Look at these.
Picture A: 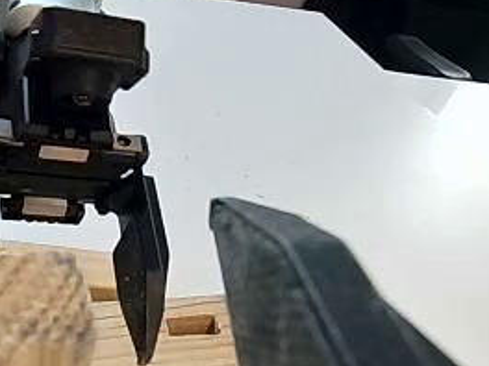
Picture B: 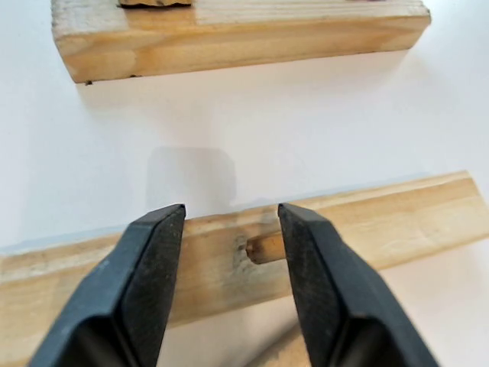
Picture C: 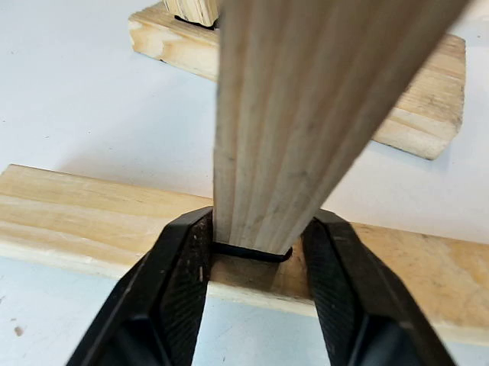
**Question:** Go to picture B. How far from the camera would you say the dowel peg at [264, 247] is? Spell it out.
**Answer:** one hundred five millimetres

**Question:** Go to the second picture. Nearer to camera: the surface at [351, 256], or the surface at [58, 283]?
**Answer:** the surface at [351, 256]

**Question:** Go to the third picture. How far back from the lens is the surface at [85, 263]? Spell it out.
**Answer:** ninety-four millimetres

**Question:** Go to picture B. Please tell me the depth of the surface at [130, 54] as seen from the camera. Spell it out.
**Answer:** one hundred twenty-seven millimetres

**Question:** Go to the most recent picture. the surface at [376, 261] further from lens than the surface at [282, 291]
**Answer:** no

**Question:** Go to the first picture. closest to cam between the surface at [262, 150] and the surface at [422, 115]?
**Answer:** the surface at [262, 150]

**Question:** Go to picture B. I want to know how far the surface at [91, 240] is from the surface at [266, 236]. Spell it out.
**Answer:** seventy-seven millimetres

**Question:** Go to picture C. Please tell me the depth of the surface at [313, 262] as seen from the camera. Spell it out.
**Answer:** eighty millimetres

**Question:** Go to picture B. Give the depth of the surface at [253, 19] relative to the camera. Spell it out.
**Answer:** one hundred twenty-nine millimetres

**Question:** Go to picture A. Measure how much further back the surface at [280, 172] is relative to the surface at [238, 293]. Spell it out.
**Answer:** four hundred twenty-two millimetres

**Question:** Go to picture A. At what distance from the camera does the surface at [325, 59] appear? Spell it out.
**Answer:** seven hundred thirty-one millimetres

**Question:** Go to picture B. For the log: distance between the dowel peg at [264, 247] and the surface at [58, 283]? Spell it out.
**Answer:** eighty-five millimetres

